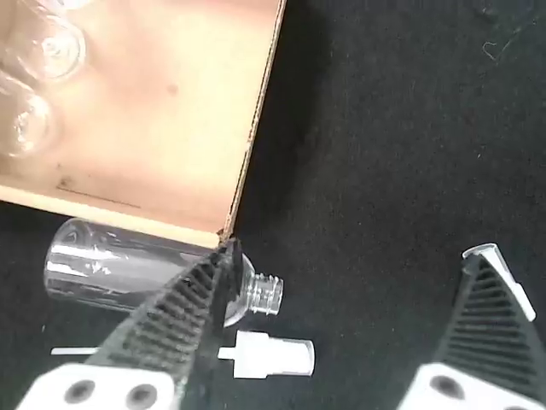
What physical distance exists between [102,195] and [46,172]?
0.032m

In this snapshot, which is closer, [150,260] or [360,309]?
[150,260]

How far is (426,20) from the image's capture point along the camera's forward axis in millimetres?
219

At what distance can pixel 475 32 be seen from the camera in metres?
0.219

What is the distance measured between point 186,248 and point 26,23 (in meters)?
0.152

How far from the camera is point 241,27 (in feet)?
0.699

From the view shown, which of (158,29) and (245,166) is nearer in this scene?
(245,166)

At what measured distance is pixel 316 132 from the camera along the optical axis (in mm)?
216

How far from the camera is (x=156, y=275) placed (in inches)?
7.12

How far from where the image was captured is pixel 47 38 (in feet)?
0.689

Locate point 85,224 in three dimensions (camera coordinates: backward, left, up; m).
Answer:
(-0.184, 0.086, -0.011)

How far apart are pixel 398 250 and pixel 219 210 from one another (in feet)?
0.332

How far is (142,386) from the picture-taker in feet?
0.243

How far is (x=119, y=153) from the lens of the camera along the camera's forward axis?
21.0cm

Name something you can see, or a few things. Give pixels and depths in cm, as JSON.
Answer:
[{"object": "uncapped bottle", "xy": [119, 261], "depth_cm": 17.9}, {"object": "box floor", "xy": [146, 110], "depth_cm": 21.1}]

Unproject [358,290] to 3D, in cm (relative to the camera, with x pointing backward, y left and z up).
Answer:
(-21.4, -5.0, -5.0)

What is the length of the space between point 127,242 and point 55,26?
0.415 feet
